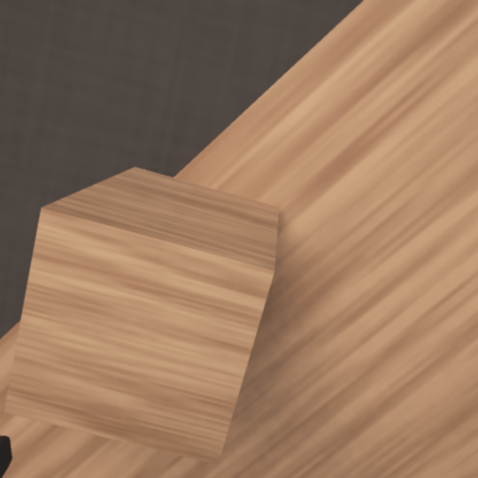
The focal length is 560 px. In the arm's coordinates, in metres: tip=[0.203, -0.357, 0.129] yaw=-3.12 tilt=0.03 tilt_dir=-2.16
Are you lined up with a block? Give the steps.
Block: at (143, 312)
Spot straight below the gripper: (285, 245)
Gap right in the picture ≈ -0.030 m
Gap up in the picture ≈ 0.004 m
Picture right, in the arm's axes = (cos(yaw), sin(yaw)) = (cos(-3.12), sin(-3.12)) = (-1.000, -0.022)
Picture up, in the arm's axes = (-sin(yaw), cos(yaw)) = (0.022, -1.000)
Move = gap right × picture right + gap up × picture up = -0.030 × (-1.000, -0.022) + 0.004 × (0.022, -1.000) = (0.030, -0.003) m
Goal = tip + move = (0.203, -0.357) + (0.030, -0.003) = (0.233, -0.360) m
Distance to move = √(0.030² + (-0.003)²) = 0.030 m
Lined up (within 0.02 m)? 0.030 ≥ 0.02, so no
